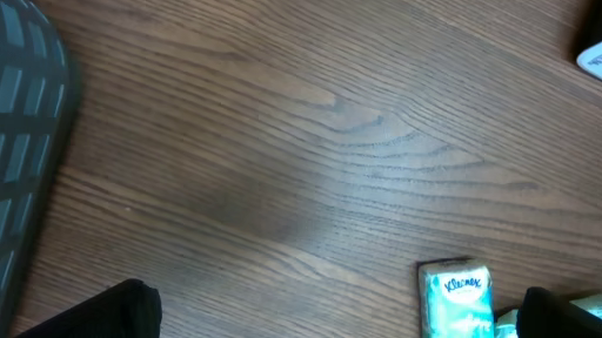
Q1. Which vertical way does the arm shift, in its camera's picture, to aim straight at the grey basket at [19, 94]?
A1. Up

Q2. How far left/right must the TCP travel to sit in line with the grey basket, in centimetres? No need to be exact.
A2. Left by 16 centimetres

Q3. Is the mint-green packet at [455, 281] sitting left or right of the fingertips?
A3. Right

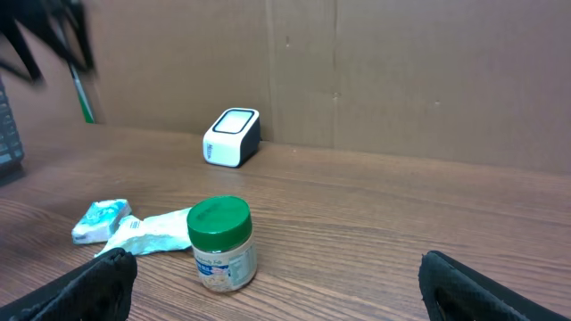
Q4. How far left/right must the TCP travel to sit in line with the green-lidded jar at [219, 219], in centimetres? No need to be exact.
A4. Left by 7 centimetres

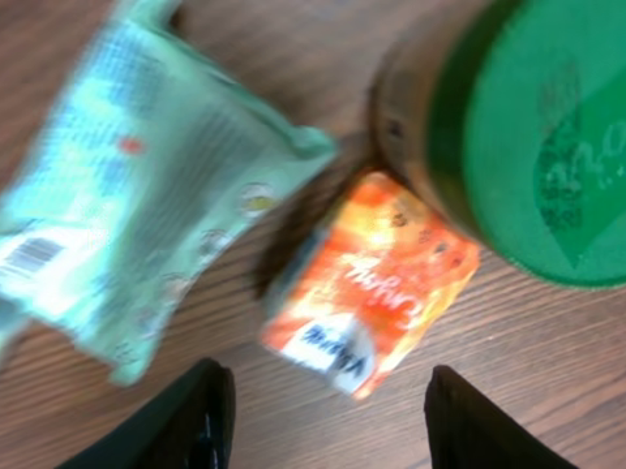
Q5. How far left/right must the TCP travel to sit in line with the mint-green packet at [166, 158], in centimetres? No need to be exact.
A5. Left by 5 centimetres

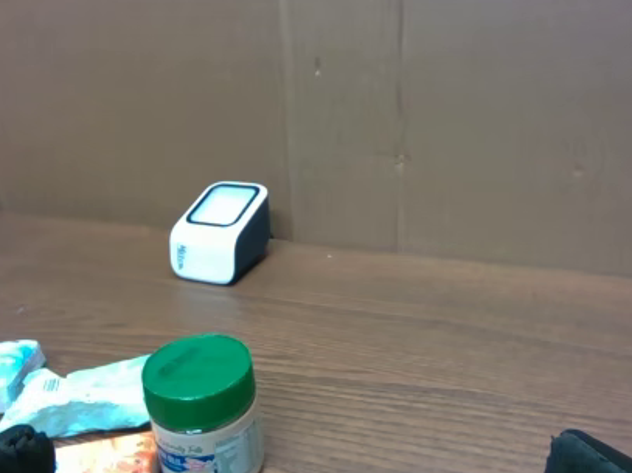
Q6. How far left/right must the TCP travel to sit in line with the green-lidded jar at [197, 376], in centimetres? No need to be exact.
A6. Left by 7 centimetres

